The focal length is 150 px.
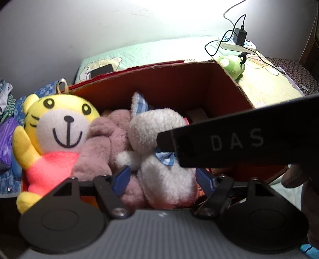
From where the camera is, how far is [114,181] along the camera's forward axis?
0.101 metres

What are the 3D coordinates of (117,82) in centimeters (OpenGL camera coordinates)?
(-6.5, 6.9, -19.0)

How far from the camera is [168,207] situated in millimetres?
129

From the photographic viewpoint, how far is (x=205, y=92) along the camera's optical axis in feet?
0.826

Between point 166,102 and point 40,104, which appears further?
point 166,102

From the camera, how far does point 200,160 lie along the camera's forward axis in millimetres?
61

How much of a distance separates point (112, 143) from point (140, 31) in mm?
507

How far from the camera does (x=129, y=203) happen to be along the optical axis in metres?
0.132

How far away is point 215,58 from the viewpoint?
44.2 cm

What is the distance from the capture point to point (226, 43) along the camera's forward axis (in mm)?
465

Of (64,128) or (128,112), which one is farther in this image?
(128,112)

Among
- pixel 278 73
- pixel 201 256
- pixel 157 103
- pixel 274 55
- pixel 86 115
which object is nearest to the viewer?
pixel 201 256

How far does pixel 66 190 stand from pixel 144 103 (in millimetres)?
159

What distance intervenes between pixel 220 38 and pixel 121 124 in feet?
1.823

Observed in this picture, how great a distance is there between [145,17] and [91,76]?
30.1 cm

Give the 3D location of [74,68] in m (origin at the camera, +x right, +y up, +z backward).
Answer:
(-0.373, 0.263, -0.492)

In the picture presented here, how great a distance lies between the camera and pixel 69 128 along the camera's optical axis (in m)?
0.138
